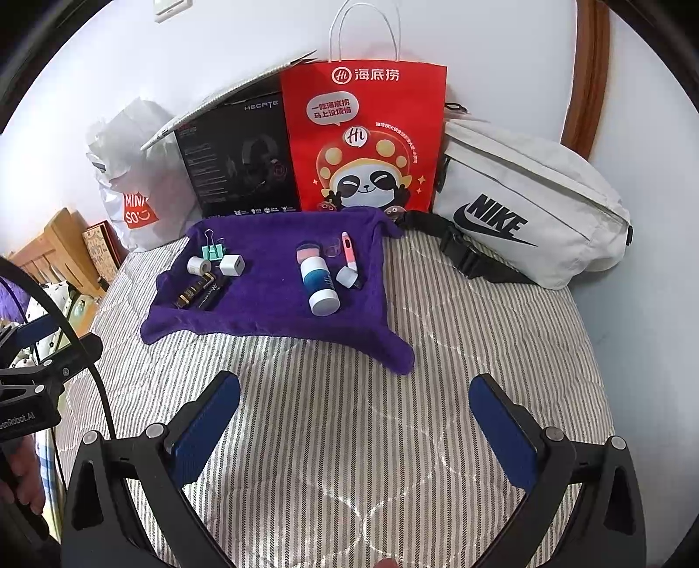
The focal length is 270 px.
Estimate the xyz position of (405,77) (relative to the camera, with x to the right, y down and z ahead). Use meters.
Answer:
(0.068, -0.298, 0.269)

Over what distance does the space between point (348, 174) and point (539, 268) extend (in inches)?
12.97

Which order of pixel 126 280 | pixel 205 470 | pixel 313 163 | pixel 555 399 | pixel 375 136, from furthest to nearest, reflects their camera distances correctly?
pixel 126 280 > pixel 313 163 > pixel 375 136 > pixel 555 399 > pixel 205 470

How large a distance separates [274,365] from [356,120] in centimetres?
34.9

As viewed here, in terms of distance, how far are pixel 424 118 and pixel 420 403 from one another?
0.375 m

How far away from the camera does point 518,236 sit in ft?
1.094

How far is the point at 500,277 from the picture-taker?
0.360m

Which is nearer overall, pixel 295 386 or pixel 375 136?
pixel 295 386

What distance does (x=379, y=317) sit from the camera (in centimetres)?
29.6

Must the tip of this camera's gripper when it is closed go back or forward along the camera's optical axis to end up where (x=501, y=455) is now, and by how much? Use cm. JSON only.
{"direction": "back", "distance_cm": 5.7}

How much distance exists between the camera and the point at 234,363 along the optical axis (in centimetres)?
30.4

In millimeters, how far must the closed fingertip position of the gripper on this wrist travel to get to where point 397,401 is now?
166

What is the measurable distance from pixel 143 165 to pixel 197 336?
12.27 inches

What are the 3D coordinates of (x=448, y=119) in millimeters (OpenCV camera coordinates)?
(139, -265, 318)

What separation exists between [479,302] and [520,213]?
14.2 cm

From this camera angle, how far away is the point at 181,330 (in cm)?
33.2

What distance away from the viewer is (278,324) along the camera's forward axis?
300mm

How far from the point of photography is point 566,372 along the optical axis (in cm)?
27.0

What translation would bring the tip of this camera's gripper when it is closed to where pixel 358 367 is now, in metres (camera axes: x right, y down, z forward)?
(0.003, 0.043, 0.168)

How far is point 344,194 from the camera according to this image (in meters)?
0.416

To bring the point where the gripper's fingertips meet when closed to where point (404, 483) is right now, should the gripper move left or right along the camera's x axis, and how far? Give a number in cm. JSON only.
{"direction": "right", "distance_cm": 4.7}

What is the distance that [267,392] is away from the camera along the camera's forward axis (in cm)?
28.1

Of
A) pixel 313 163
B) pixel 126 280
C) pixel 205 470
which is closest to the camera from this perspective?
pixel 205 470

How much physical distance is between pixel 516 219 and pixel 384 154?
0.216 metres

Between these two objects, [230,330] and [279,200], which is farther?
[279,200]

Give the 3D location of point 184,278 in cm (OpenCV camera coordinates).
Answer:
(-27.8, -3.0, 37.5)

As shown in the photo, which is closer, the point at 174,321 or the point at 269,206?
the point at 174,321
